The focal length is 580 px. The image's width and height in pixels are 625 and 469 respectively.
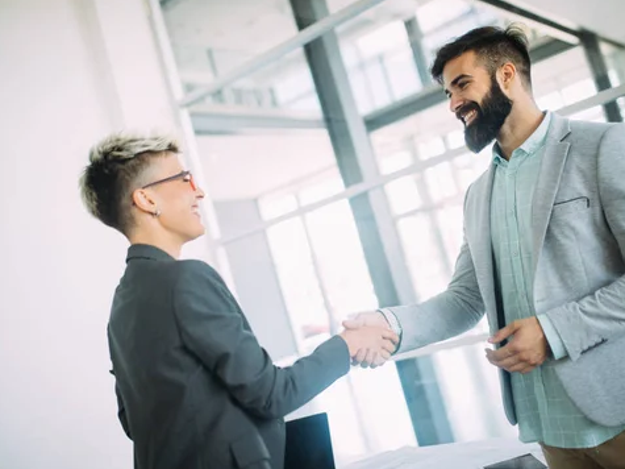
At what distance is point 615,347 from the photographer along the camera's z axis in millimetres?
1354

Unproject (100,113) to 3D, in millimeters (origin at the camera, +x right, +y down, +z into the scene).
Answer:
(-1393, -793, 3848)

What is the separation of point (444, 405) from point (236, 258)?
1732 mm

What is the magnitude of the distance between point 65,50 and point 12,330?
1820 mm

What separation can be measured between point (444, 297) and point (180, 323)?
974mm

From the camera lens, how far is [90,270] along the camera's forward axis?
351 cm

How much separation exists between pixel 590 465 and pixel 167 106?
3549mm

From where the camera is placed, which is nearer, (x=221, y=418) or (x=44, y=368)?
(x=221, y=418)

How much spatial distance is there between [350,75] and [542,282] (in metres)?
2.36

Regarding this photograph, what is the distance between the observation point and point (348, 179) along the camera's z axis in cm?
355

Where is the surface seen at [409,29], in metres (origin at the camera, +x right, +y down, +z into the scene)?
(0.54, -1.12, 3.16)

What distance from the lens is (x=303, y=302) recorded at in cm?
390

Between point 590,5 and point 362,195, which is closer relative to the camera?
point 590,5

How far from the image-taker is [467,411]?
10.9 feet

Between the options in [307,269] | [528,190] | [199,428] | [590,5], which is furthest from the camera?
[307,269]

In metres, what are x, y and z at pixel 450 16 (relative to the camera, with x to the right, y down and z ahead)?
(0.71, -1.12, 2.94)

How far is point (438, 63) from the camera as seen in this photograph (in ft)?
6.03

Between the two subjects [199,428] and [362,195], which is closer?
[199,428]

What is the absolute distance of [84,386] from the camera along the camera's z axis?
330 centimetres

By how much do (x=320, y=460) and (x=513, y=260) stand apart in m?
1.19

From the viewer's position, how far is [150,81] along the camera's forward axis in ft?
13.4

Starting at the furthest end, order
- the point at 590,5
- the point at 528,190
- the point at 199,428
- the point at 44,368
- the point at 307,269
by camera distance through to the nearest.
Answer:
1. the point at 307,269
2. the point at 44,368
3. the point at 590,5
4. the point at 528,190
5. the point at 199,428

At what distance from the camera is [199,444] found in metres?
1.30
